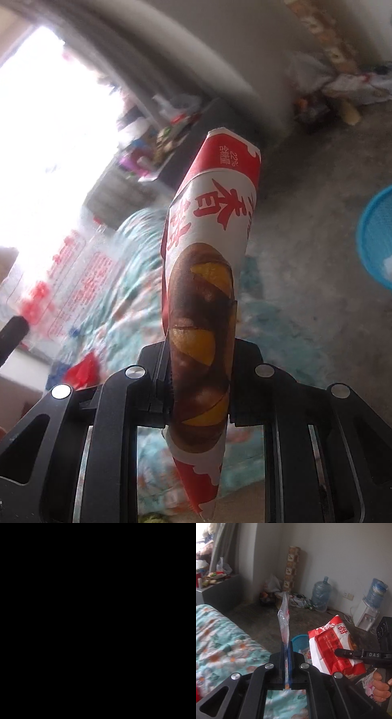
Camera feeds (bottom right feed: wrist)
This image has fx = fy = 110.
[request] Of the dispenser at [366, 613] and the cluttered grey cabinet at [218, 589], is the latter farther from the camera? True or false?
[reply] False
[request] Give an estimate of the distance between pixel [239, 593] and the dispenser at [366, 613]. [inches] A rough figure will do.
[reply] About 67 in
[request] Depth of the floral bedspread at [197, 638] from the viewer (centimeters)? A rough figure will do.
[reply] About 23 cm
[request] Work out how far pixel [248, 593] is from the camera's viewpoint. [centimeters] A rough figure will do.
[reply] About 129 cm
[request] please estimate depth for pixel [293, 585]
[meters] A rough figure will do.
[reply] About 1.55 m
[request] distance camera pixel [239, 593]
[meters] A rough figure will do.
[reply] About 1.18 m
